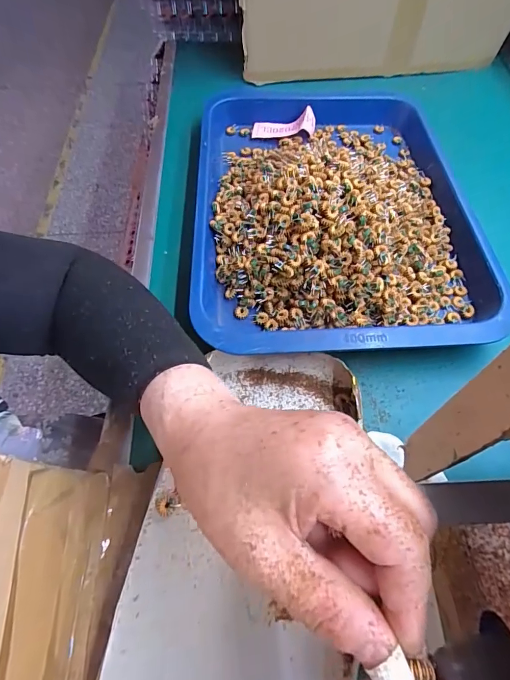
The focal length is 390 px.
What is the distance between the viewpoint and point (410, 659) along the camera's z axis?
152mm

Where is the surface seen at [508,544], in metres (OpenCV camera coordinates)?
(0.089, 0.070, 0.142)

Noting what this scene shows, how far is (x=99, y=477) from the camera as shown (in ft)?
0.966

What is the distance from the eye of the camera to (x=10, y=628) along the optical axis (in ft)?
0.728

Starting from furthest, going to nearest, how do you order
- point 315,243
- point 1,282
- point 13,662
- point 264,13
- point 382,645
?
1. point 264,13
2. point 315,243
3. point 1,282
4. point 13,662
5. point 382,645

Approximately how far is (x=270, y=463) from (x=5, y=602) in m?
0.167

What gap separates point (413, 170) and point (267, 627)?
470 mm

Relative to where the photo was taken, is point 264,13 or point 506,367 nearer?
point 506,367

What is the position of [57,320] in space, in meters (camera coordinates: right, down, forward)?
(-0.149, -0.018, 0.301)

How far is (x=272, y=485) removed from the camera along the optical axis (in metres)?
0.158

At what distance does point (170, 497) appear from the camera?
0.298 meters

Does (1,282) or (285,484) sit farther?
(1,282)

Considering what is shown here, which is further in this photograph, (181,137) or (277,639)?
(181,137)

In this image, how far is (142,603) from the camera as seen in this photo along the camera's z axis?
27.3 centimetres

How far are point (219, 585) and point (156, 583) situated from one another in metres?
0.041

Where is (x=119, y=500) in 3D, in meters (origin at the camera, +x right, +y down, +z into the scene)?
(-0.095, 0.111, 0.298)

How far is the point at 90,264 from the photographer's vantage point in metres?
0.310

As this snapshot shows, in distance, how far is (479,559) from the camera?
162mm

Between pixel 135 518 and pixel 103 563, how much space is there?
0.099 feet

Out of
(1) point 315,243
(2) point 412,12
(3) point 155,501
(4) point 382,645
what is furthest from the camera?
(2) point 412,12

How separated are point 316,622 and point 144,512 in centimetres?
17.5

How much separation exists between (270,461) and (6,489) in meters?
0.152

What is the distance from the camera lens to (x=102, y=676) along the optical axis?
0.256m
